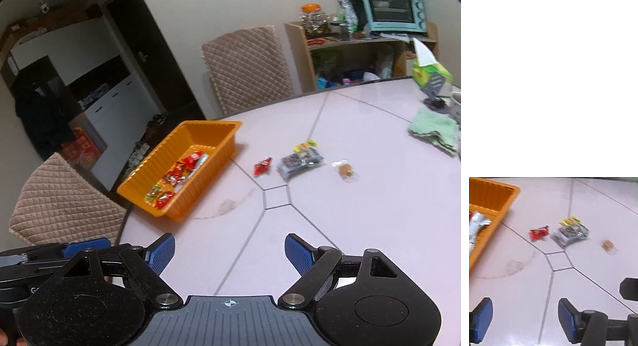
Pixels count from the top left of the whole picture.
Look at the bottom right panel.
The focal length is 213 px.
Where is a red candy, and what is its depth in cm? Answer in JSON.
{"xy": [539, 233], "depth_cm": 45.1}
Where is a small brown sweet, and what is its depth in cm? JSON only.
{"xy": [608, 245], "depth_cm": 46.5}
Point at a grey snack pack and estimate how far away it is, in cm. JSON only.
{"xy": [570, 233], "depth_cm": 45.0}
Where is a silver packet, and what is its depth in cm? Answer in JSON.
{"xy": [470, 234], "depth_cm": 40.7}
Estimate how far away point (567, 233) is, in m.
0.45
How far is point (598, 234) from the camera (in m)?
0.50
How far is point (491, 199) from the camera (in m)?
0.49
